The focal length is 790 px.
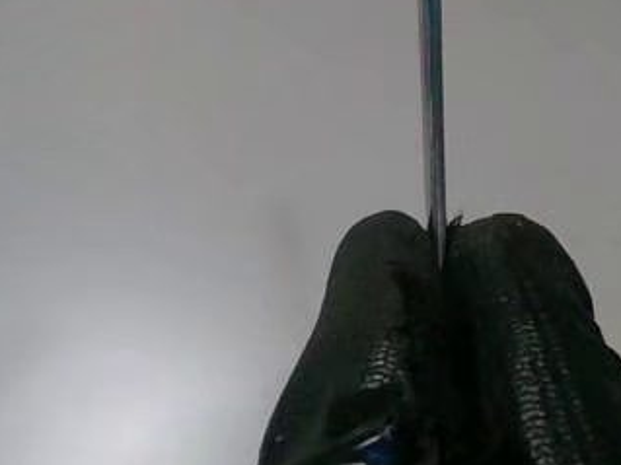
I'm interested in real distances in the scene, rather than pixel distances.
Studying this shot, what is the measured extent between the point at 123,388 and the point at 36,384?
0.088 feet

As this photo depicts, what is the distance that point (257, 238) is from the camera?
30.8cm

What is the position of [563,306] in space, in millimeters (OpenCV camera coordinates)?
(23, 7, 72)

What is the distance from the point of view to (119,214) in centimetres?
31.8

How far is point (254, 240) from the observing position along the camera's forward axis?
307 mm

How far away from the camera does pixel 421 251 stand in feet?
0.279

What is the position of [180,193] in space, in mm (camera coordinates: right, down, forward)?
(-53, -16, 329)

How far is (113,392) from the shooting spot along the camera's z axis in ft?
0.835

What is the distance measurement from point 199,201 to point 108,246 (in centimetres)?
4.1

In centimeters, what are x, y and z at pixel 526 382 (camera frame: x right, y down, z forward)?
(1.8, 1.2, 6.5)

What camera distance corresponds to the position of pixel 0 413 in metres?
0.249

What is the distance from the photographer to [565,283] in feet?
0.251

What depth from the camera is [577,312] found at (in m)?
0.072

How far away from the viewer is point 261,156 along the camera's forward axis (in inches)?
13.65
